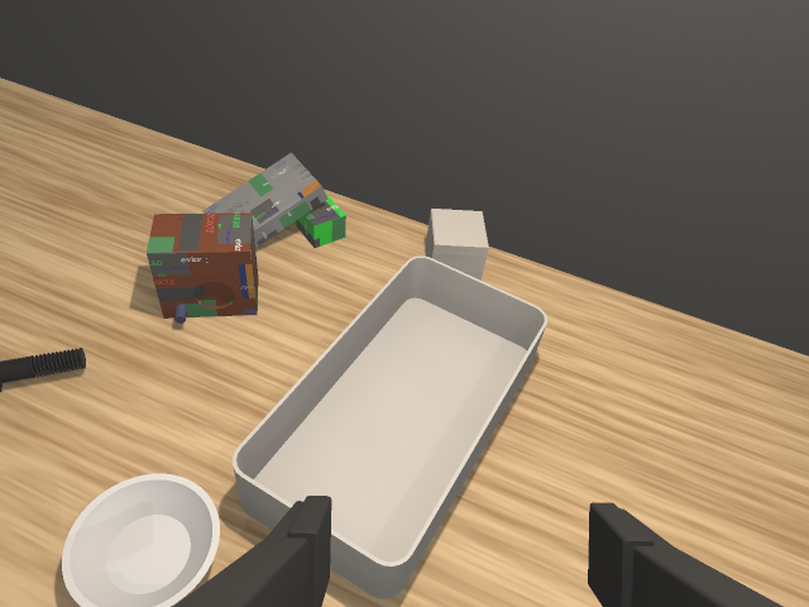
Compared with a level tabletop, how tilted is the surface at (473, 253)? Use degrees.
89
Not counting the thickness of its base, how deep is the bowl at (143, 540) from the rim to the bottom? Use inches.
0.6
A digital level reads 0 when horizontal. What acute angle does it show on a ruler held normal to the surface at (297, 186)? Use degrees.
68
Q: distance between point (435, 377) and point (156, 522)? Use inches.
8.4
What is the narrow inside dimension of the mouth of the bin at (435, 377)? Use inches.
4.5
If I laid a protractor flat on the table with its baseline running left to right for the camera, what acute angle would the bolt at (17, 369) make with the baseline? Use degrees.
18
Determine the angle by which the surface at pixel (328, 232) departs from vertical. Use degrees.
0
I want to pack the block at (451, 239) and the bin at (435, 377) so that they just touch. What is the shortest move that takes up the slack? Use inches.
0.8
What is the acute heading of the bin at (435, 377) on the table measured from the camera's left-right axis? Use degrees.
60
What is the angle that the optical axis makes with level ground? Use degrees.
46
